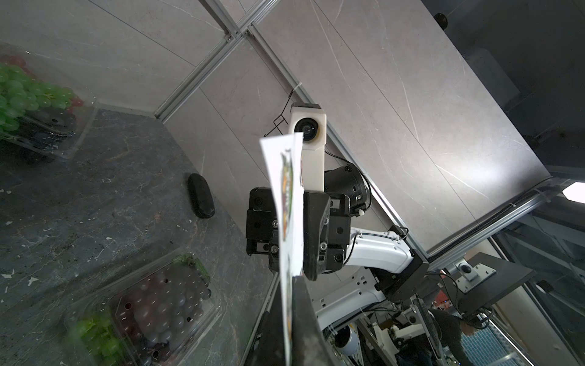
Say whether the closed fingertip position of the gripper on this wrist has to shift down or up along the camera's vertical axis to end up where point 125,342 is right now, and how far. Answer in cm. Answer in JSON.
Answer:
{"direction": "down", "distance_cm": 16.8}

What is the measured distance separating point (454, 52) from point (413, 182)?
1.375 ft

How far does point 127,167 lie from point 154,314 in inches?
14.51

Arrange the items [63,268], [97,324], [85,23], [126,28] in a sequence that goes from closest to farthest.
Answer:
[97,324] → [63,268] → [85,23] → [126,28]

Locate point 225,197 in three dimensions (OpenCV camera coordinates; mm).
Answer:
(-270, 83, 828)

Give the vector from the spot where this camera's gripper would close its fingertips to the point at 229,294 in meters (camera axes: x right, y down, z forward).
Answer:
(-0.168, 0.247, 0.450)

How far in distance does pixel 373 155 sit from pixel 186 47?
71.2cm

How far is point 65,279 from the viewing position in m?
0.309

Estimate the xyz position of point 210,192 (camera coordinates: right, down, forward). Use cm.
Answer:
(-27.8, 5.4, 69.5)

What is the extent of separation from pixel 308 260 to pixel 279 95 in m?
0.708

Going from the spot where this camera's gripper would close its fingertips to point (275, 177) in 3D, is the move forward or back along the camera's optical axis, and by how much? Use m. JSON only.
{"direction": "back", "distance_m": 0.031}

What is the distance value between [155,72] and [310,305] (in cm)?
80.3

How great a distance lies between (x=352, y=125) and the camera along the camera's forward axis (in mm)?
740

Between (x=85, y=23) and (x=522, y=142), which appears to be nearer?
(x=85, y=23)

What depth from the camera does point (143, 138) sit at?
632 millimetres

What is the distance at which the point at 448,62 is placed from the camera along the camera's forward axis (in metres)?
0.676

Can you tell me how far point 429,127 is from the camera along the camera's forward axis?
2.308ft

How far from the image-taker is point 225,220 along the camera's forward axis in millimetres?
726

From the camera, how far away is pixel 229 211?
835 millimetres

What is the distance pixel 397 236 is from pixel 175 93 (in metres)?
0.857

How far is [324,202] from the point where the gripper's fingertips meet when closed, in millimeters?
88

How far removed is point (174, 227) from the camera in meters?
0.532

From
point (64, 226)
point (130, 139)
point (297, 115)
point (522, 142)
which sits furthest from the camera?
point (522, 142)

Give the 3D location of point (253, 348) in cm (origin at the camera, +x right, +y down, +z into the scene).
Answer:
(-9.2, 39.5, 49.6)

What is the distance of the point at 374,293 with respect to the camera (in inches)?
17.01

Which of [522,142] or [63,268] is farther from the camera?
[522,142]
